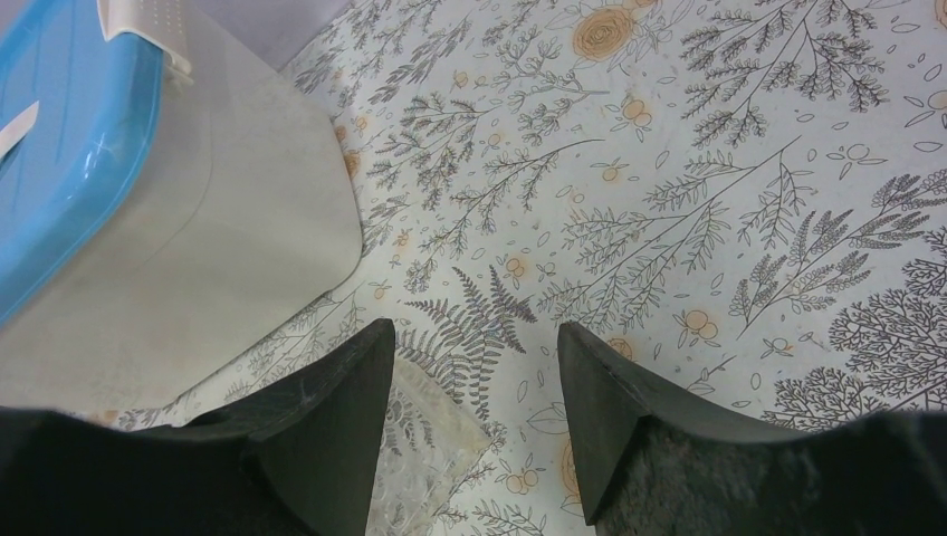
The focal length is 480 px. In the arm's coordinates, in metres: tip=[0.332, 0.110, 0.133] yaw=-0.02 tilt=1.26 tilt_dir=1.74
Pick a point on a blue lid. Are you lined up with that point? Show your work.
Blue lid: at (70, 168)
Spot straight below the gripper: (601, 376)
Error right in the picture ≈ -0.162 m
Error up in the picture ≈ 0.078 m
Picture right, in the arm's axes = (cos(yaw), sin(yaw)) = (cos(-0.02), sin(-0.02)) = (1.000, -0.020)
Picture up, in the arm's axes = (-sin(yaw), cos(yaw)) = (0.020, 1.000)
Move = error right × picture right + error up × picture up = -0.162 × (1.000, -0.020) + 0.078 × (0.020, 1.000) = (-0.160, 0.081) m
Target = tip + move = (0.332, 0.110) + (-0.160, 0.081) = (0.172, 0.191) m
Distance to move = √((-0.160)² + 0.081²) = 0.179 m
Lined up (within 0.02 m)? 0.179 ≥ 0.02, so no
